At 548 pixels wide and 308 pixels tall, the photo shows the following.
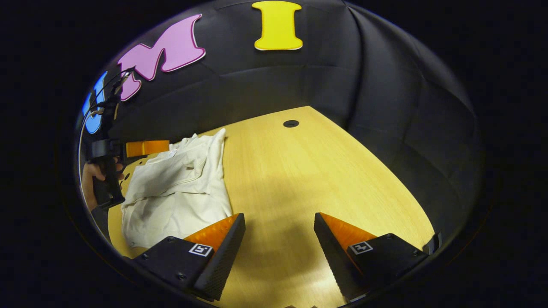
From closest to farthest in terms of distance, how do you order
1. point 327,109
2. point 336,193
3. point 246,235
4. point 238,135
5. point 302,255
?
1. point 302,255
2. point 246,235
3. point 336,193
4. point 238,135
5. point 327,109

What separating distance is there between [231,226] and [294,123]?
408 mm

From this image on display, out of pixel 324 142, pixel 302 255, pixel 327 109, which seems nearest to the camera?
pixel 302 255

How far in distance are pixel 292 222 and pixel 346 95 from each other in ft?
1.995

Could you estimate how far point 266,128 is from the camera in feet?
1.484

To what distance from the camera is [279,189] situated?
25.6cm

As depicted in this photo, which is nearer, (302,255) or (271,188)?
(302,255)

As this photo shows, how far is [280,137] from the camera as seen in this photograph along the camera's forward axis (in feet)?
1.300

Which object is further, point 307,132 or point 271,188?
point 307,132

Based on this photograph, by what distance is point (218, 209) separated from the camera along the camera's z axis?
22.9 cm

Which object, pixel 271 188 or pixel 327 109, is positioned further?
pixel 327 109

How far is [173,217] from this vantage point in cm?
21.0

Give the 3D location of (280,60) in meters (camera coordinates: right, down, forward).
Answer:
(0.018, -0.374, 0.357)

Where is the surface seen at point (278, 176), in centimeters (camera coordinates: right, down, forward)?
(0.7, 4.4, 28.4)

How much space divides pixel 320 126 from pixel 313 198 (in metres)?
0.277

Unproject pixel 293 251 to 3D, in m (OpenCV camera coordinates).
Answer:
(0.027, 0.159, 0.158)

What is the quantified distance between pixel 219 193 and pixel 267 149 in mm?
177

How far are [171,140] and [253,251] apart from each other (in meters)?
0.608

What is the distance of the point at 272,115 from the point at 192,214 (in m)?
0.476

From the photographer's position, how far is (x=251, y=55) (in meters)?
0.315

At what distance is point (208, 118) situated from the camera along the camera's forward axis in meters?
0.476

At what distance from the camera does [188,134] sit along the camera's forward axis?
1.670 feet

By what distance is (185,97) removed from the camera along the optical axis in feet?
1.181
